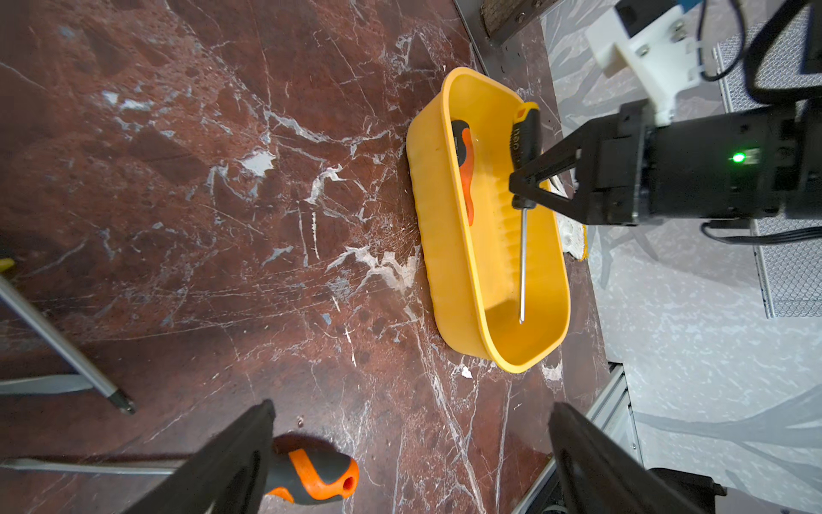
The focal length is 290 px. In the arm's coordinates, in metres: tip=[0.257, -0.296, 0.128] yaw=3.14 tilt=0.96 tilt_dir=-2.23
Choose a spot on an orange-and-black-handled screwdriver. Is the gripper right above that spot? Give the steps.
Orange-and-black-handled screwdriver: at (312, 477)
Spot straight below the gripper: (287, 376)
Error right in the picture ≈ 0.010 m
Error up in the picture ≈ -0.048 m
Picture right, in the arm's axes = (cos(yaw), sin(yaw)) = (cos(3.14), sin(3.14)) = (-1.000, 0.002)
Picture up, in the arm's axes = (-sin(yaw), cos(yaw)) = (-0.002, -1.000)
Move = error right × picture right + error up × picture up = 0.010 × (-1.000, 0.002) + (-0.048) × (-0.002, -1.000) = (-0.010, 0.048) m
New position = tip + move = (0.257, -0.296) + (-0.010, 0.048) = (0.247, -0.248) m
Length of the move = √((-0.010)² + 0.048²) = 0.049 m
Lined up (within 0.02 m)? 0.049 ≥ 0.02, so no
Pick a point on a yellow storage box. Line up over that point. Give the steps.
Yellow storage box: at (472, 255)
Spot straight below the gripper: (287, 376)
Error right in the picture ≈ 0.102 m
Error up in the picture ≈ 0.076 m
Picture right, in the arm's axes = (cos(yaw), sin(yaw)) = (cos(3.14), sin(3.14)) = (-1.000, 0.002)
Picture up, in the arm's axes = (-sin(yaw), cos(yaw)) = (-0.002, -1.000)
Move = error right × picture right + error up × picture up = 0.102 × (-1.000, 0.002) + 0.076 × (-0.002, -1.000) = (-0.102, -0.076) m
New position = tip + move = (0.257, -0.296) + (-0.102, -0.076) = (0.155, -0.372) m
Length of the move = √((-0.102)² + (-0.076)²) = 0.127 m
Already lined up (within 0.02 m)? 0.127 ≥ 0.02, so no
